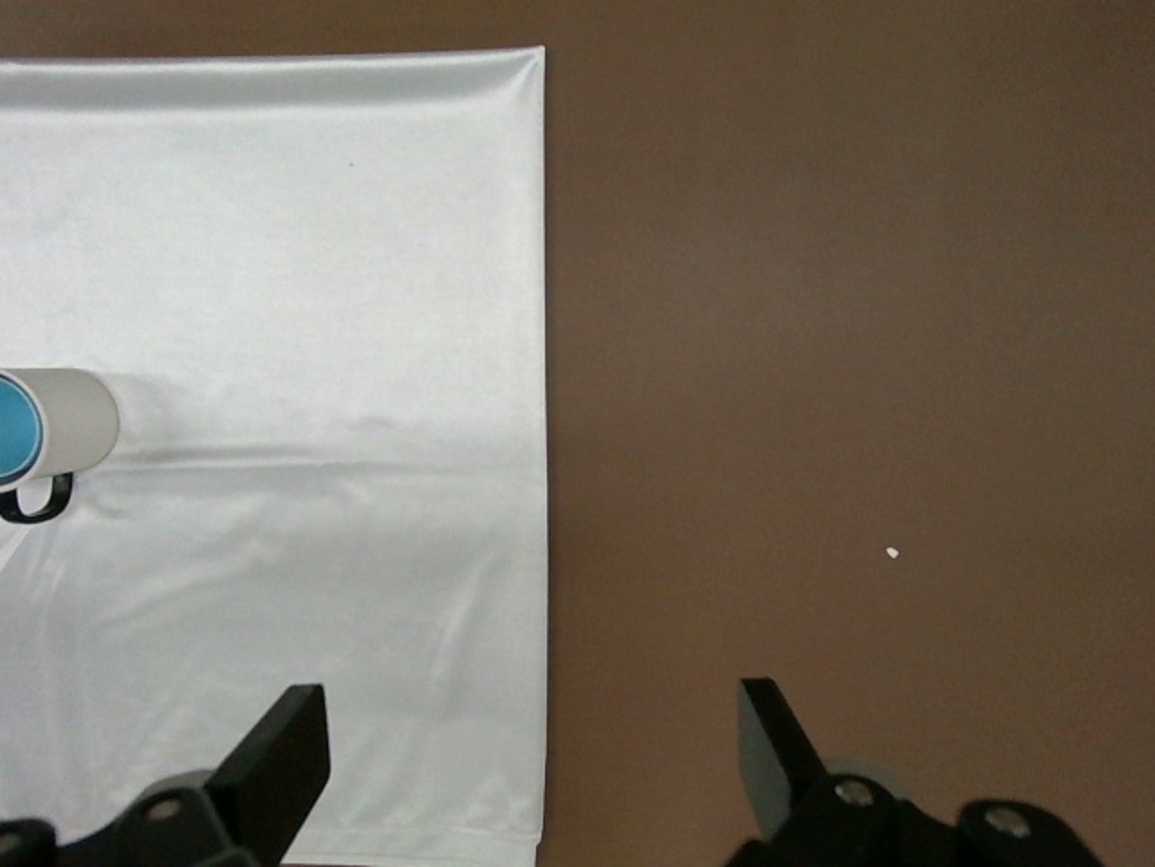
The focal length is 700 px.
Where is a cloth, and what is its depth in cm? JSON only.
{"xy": [286, 251], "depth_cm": 57.5}
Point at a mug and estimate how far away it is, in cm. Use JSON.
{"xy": [58, 410], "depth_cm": 53.1}
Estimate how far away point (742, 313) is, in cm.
56.8
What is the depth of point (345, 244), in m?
0.57
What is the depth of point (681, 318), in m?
0.57
